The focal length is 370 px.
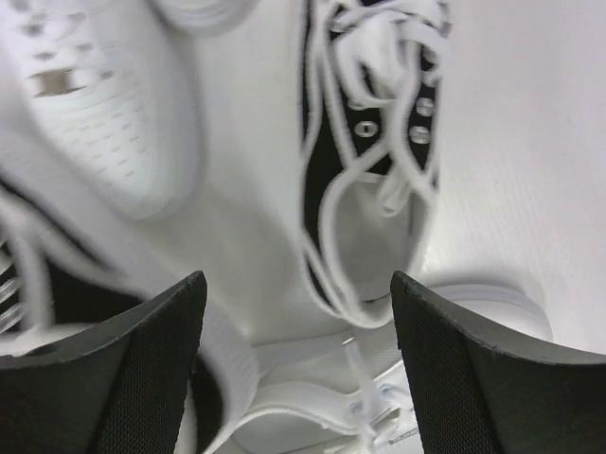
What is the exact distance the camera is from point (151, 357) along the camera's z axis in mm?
93

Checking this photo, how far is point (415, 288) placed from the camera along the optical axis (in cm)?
11.8

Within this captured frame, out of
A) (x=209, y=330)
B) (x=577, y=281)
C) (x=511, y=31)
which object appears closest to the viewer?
(x=209, y=330)

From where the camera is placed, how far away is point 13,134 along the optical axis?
211 millimetres

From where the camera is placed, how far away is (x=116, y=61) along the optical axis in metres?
0.19

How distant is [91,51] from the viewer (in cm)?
18.3

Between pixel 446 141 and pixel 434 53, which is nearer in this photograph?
pixel 434 53

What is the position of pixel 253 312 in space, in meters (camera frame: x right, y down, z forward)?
(-0.037, 0.065, 0.283)

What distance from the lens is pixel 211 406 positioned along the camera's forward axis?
0.20 m

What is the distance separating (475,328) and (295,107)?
20.1cm

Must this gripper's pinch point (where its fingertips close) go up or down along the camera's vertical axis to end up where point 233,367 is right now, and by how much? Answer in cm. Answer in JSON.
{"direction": "down", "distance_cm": 5.9}

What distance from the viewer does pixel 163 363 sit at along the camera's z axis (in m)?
0.10

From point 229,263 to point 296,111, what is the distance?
0.394 ft

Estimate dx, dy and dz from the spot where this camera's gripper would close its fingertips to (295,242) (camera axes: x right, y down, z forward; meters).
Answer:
(-0.002, -0.010, 0.121)

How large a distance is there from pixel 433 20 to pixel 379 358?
18.5 cm

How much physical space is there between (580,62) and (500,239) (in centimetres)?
12.3

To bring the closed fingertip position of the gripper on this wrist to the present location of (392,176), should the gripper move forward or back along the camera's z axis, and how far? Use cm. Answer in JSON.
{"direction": "forward", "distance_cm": 4.5}

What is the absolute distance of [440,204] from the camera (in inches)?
10.13

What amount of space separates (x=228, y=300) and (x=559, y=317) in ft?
0.80

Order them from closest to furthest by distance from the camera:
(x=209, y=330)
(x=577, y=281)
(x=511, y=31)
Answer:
1. (x=209, y=330)
2. (x=511, y=31)
3. (x=577, y=281)

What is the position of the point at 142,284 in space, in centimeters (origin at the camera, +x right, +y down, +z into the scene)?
(-8.6, 3.1, 20.1)

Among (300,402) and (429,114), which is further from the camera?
(300,402)

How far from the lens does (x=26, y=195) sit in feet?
0.64

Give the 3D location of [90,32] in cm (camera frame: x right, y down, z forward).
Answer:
(-10.5, -9.7, 18.1)

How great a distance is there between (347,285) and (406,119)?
84 millimetres

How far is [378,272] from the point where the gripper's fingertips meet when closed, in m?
0.07
